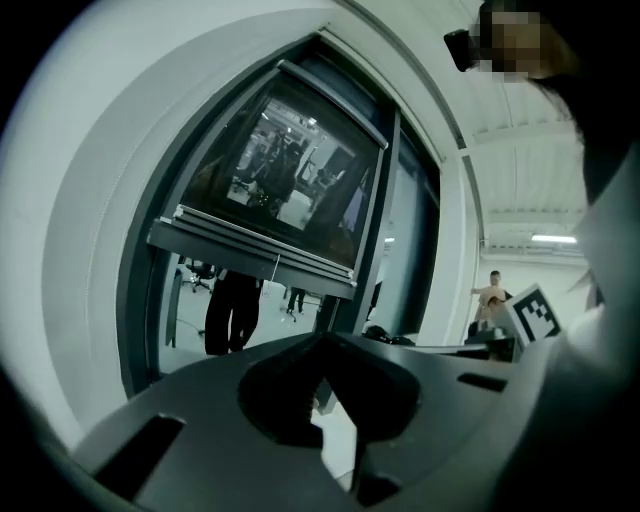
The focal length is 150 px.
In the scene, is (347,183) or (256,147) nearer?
(256,147)

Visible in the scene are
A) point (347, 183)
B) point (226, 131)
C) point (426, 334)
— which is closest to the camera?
point (226, 131)

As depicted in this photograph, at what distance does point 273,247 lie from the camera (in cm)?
45.6

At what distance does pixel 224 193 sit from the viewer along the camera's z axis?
0.378 metres

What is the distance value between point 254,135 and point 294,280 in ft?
1.684

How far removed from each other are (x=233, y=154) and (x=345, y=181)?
1.433 feet

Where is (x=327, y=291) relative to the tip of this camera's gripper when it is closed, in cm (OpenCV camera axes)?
(1.4, 8.5, 46.2)

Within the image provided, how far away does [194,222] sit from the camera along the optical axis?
32.7 centimetres

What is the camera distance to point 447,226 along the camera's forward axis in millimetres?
1056

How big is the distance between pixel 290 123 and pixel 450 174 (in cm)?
152.3

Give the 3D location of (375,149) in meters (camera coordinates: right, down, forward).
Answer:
(0.292, -0.577, 0.695)

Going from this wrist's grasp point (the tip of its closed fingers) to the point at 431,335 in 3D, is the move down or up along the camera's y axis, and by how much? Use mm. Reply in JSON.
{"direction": "down", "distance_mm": 561}

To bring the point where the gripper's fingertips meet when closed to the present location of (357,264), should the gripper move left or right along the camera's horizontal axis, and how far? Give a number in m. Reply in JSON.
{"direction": "right", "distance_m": 0.146}

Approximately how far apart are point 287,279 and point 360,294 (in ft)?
1.051

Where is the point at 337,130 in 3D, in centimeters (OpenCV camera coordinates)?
(7.2, -57.3, 57.2)

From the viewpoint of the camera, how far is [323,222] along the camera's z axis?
557mm

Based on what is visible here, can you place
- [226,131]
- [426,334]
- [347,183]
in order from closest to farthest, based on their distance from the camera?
[226,131] < [347,183] < [426,334]

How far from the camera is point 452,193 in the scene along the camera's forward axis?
1.059m

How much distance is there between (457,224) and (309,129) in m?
1.298

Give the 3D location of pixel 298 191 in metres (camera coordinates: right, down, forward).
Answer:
(-0.081, -0.225, 0.502)

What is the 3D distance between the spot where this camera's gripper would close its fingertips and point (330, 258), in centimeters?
46.9

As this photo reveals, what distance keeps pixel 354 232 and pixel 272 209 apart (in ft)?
1.144

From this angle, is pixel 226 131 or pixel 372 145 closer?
pixel 226 131

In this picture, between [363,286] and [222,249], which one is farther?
[363,286]

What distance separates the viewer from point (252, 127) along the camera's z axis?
0.391 m

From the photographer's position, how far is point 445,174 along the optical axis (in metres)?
1.129

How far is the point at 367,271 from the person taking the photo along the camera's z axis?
62.5 cm
